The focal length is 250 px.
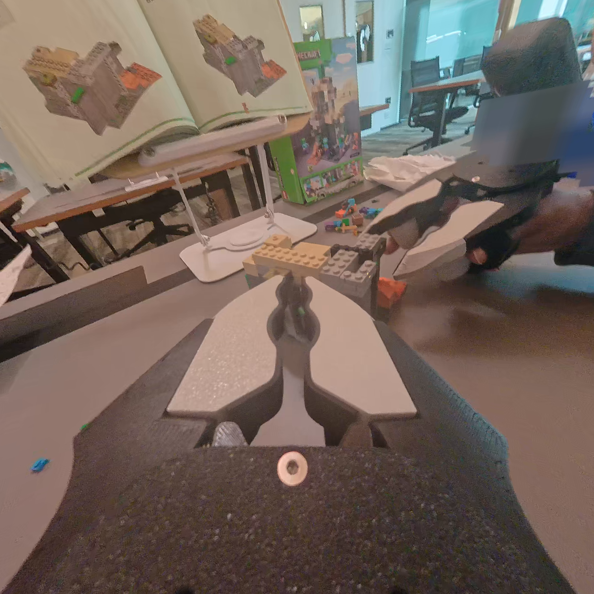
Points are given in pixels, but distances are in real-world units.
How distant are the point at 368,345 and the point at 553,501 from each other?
15.4 cm

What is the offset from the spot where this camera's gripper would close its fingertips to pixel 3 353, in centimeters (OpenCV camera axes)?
(-37.8, 8.2, 17.9)

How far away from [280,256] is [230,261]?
0.237 meters

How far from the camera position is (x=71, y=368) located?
0.915 feet

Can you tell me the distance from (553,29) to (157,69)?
0.355 meters

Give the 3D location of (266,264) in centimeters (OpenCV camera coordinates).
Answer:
(-2.4, -2.6, 20.2)

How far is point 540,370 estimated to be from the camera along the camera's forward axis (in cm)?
18.8

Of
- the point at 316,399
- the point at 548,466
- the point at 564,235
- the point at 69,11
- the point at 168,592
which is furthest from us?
the point at 69,11

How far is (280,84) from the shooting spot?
0.369 m

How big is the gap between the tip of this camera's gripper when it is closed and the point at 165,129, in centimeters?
27.1

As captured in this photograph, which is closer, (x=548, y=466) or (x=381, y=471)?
(x=381, y=471)

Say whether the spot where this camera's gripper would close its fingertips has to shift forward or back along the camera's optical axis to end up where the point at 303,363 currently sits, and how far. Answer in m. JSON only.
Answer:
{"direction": "forward", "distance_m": 0.087}

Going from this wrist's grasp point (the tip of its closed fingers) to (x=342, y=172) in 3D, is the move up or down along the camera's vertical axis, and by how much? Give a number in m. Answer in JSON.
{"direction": "up", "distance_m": 0.280}

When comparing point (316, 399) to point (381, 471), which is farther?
point (316, 399)

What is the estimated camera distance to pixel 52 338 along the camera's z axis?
1.081 ft

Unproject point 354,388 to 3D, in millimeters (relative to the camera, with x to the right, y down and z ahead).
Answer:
(16, 26, 70)

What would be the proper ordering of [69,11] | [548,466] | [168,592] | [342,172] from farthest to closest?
[342,172] → [69,11] → [548,466] → [168,592]

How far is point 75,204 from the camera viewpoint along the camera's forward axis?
1310mm

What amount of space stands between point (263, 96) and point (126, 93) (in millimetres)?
173

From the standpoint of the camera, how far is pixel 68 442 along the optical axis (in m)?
0.209

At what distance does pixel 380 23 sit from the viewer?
4.479m

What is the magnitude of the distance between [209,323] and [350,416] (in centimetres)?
5.7

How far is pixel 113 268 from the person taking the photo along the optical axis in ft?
1.570

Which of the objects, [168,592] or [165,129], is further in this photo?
[165,129]

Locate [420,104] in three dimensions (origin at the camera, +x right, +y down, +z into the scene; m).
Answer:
(1.470, -2.289, 2.957)

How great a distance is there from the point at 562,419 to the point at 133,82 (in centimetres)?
48.7

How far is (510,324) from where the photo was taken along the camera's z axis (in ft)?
0.733
